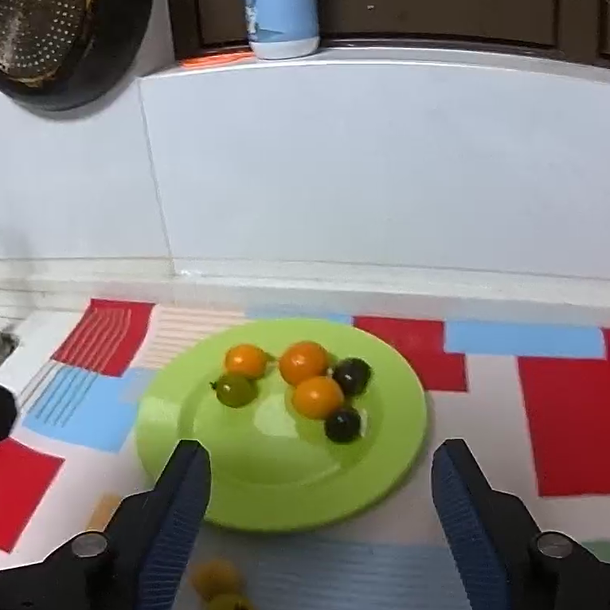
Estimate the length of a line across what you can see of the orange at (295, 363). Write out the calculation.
True size ≈ 4.0 cm
Endpoints: (279, 370), (326, 352)
Size in pixels = sqrt((326 - 279)^2 + (370 - 352)^2) = 50 px
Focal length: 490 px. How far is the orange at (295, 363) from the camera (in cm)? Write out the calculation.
Depth = focal length * true size / size in pixels = 490 * 4.0 / 50 = 39.2 cm
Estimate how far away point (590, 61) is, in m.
0.35
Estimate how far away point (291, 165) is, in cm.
40.4
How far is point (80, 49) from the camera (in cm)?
32.5
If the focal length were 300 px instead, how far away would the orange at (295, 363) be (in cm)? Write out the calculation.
Depth = focal length * true size / size in pixels = 300 * 4.0 / 50 = 24.0 cm
